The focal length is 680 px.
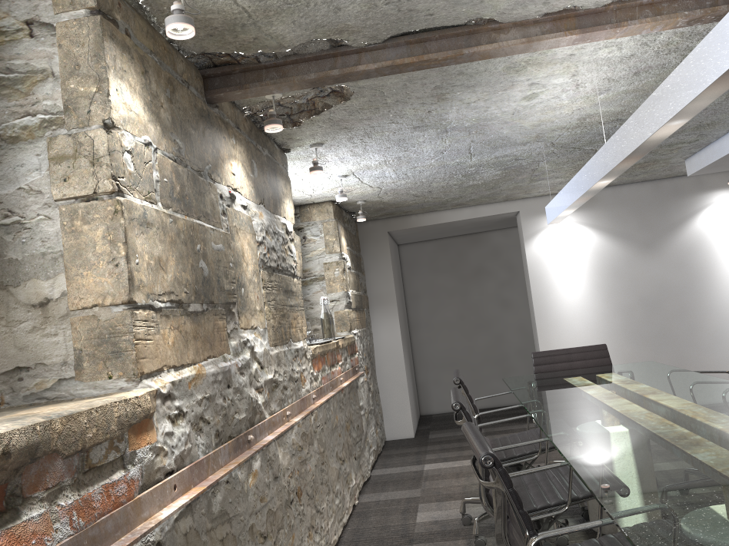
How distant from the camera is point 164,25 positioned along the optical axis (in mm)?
2105

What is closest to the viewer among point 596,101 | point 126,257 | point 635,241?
point 126,257

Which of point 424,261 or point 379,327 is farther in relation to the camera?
point 424,261

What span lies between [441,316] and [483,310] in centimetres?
48

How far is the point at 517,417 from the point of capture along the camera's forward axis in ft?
9.77

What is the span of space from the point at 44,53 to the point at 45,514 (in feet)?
3.77

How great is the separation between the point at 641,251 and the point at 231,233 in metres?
4.93

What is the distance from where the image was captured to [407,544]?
11.6ft

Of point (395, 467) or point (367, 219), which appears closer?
point (395, 467)

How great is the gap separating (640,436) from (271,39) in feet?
5.76

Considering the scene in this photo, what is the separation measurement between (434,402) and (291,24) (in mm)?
6235

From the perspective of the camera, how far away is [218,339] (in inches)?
89.6

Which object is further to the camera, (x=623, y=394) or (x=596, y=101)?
(x=596, y=101)

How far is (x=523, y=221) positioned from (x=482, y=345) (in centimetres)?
189

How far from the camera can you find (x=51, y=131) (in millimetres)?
1740

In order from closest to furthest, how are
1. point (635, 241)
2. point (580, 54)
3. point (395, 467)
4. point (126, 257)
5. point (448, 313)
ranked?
point (126, 257), point (580, 54), point (395, 467), point (635, 241), point (448, 313)

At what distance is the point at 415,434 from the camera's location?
6737 millimetres

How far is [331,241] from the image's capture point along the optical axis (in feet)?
17.6

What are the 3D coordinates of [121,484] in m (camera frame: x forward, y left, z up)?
(1.46, 0.52, -0.45)

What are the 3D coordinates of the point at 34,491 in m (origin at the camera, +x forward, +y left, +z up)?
(1.20, 0.57, -0.38)

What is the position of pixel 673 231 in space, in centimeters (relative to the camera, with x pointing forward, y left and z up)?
(637, -290, 39)

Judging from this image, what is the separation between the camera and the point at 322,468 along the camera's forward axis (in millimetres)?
3600

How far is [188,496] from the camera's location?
173 centimetres
